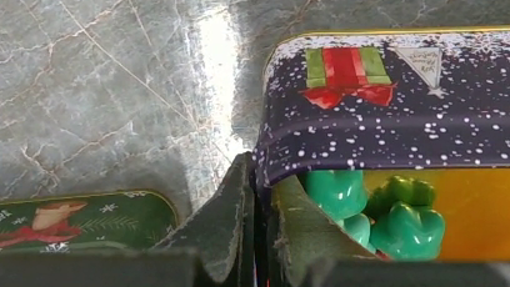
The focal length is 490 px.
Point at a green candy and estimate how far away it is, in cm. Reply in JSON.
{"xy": [408, 233], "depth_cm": 16.6}
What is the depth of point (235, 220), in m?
0.092
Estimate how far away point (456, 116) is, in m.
0.101
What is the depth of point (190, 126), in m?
0.202
